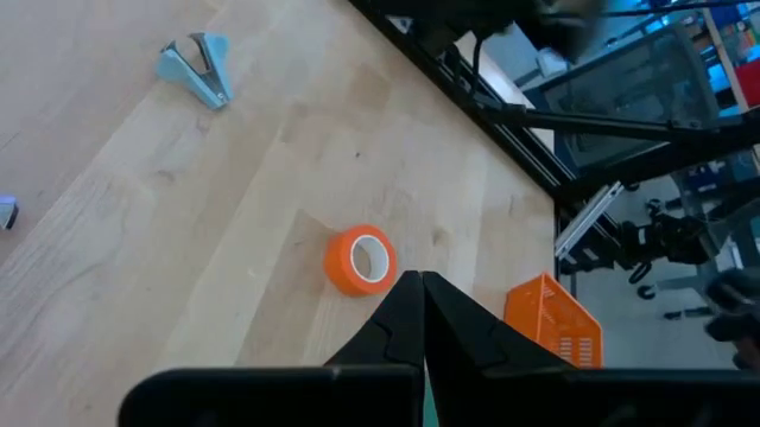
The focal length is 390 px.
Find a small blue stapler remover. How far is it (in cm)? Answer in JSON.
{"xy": [207, 83], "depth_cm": 29.7}
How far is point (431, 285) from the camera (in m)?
0.095
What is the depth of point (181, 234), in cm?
26.8
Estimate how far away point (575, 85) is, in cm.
193.5
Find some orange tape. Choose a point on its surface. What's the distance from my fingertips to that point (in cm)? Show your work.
Where the fingertips would meet: at (418, 284), depth ≈ 11.0 cm
Orange tape: at (358, 285), depth ≈ 32.5 cm
Ahead = object depth - fingertip depth = 32.5 - 11.0 = 21.5 cm
Right of the fingertips ≈ -3.1 cm
Down from the fingertips ≈ 3.8 cm
Distance = √(ahead² + right² + down²) = √(21.5² + (-3.1)² + 3.8²) = 22.1 cm
